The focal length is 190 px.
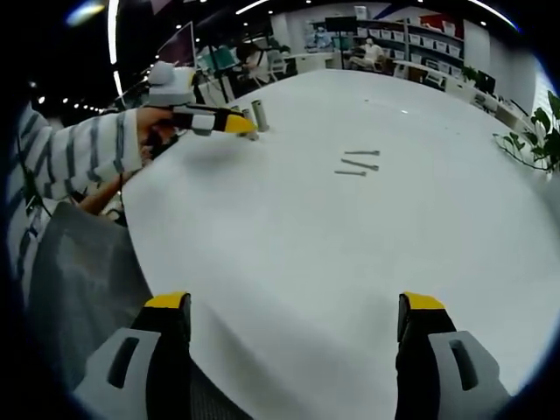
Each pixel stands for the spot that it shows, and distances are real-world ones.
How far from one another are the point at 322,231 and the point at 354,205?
48 millimetres

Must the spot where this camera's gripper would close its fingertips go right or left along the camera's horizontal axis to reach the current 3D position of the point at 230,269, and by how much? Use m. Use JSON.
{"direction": "left", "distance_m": 0.061}

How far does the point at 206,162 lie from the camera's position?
1.014ft

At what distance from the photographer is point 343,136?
0.282 meters

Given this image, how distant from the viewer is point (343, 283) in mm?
142

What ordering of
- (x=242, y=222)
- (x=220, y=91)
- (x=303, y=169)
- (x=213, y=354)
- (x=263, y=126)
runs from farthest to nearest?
(x=220, y=91) > (x=263, y=126) > (x=303, y=169) > (x=242, y=222) > (x=213, y=354)

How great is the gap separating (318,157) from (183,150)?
1.100 feet

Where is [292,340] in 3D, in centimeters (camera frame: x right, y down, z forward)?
(0.3, 9.8, 11.9)

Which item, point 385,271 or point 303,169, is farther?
point 303,169

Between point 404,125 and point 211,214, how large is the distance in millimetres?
382

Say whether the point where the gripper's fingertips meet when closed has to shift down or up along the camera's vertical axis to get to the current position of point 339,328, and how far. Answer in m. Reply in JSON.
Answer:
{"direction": "down", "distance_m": 0.026}

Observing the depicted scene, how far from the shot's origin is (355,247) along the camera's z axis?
161 millimetres

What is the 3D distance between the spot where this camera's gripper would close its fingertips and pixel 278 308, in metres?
0.024

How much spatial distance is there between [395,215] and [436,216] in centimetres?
5.5

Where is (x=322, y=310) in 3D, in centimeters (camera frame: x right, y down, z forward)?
(2.6, 7.6, 13.2)

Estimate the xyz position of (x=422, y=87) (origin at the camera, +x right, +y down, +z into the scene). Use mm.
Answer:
(594, -565, 519)

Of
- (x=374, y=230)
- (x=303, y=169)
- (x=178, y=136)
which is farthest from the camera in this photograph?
(x=178, y=136)

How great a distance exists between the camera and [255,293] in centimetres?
15.0

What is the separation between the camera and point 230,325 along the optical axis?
13.3 cm

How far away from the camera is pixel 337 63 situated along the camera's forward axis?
2.683 metres

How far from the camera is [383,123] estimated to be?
30.0 cm

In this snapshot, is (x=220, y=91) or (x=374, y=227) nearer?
(x=374, y=227)

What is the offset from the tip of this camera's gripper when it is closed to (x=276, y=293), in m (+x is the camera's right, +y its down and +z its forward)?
(-0.014, 0.005, 0.021)

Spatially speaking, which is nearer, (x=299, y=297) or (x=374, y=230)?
(x=299, y=297)

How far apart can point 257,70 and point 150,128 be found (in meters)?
2.255

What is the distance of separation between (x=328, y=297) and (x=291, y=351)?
5.3 centimetres

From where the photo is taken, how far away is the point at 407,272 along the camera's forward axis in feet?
0.439
